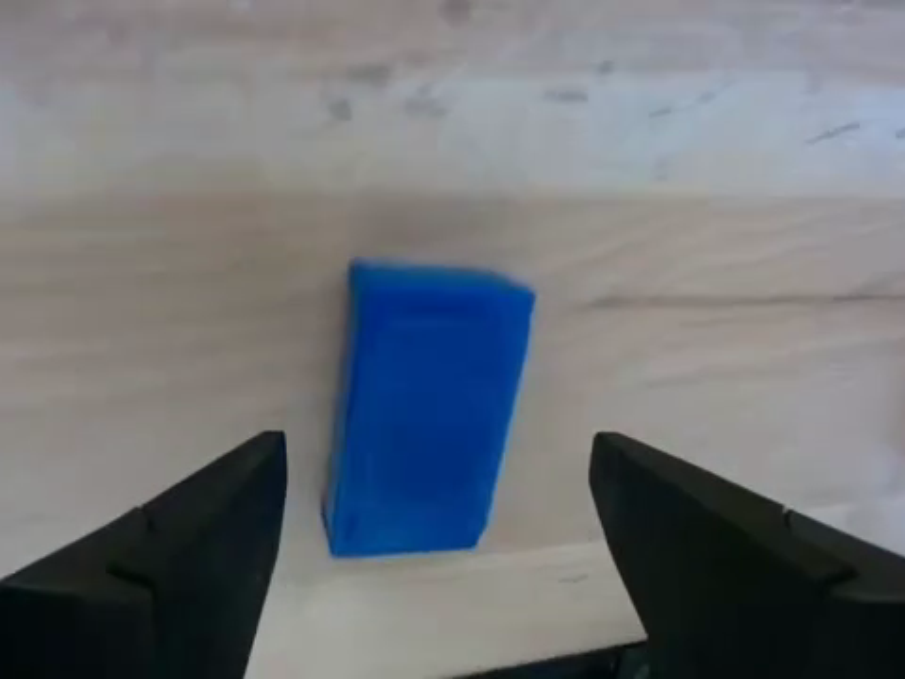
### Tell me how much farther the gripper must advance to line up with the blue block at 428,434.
Around 15 millimeters

